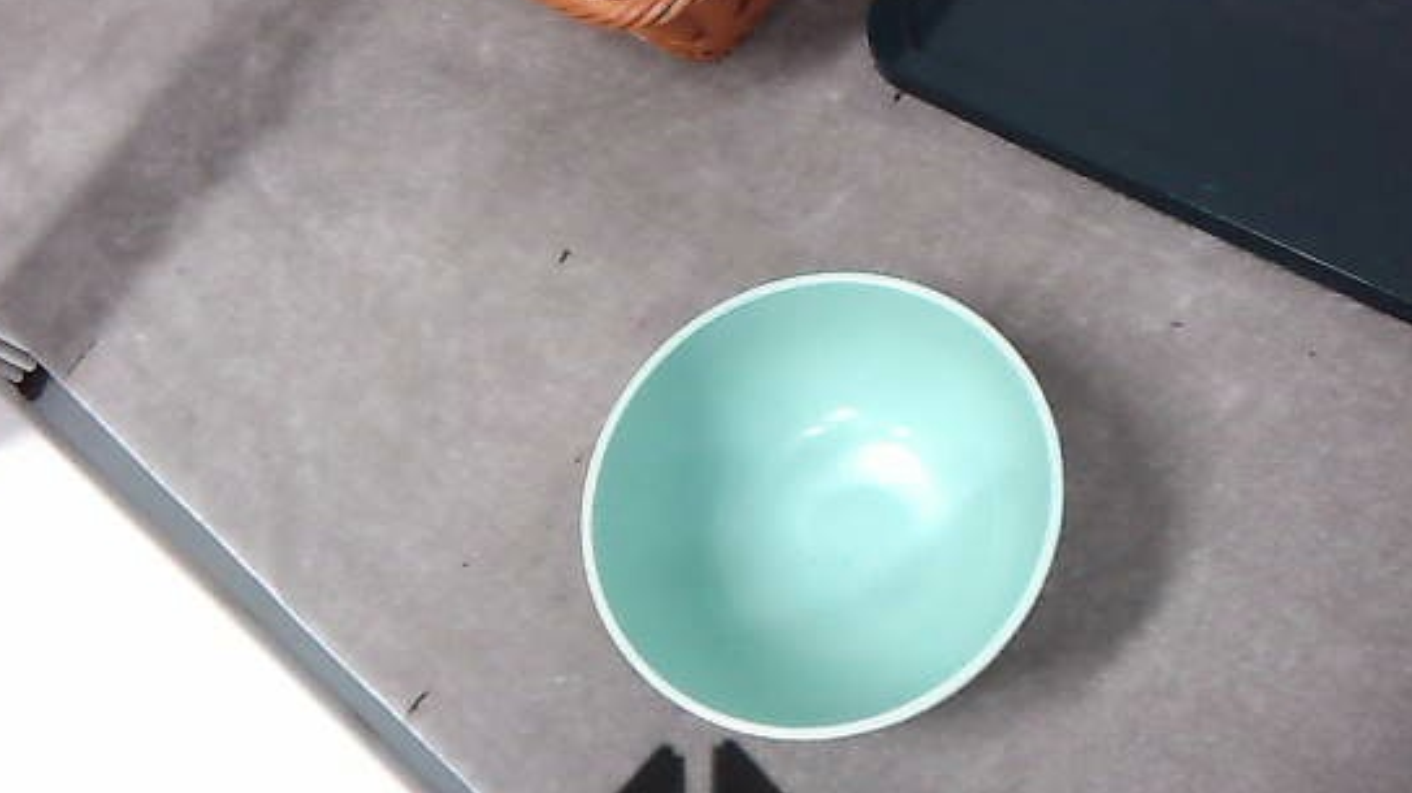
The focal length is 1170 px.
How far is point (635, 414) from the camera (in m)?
0.323
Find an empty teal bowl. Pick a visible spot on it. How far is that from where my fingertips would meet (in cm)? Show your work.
Where the fingertips would meet: at (701, 782), depth ≈ 12.3 cm
Empty teal bowl: at (823, 505), depth ≈ 34.2 cm
Ahead = object depth - fingertip depth = 34.2 - 12.3 = 21.9 cm
Right of the fingertips ≈ 3.7 cm
Down from the fingertips ≈ -2.8 cm
Total distance = √(ahead² + right² + down²) = √(21.9² + 3.7² + (-2.8)²) = 22.4 cm
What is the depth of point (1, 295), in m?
0.497
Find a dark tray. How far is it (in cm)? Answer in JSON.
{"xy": [1244, 63], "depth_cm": 33.8}
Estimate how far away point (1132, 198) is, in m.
0.340
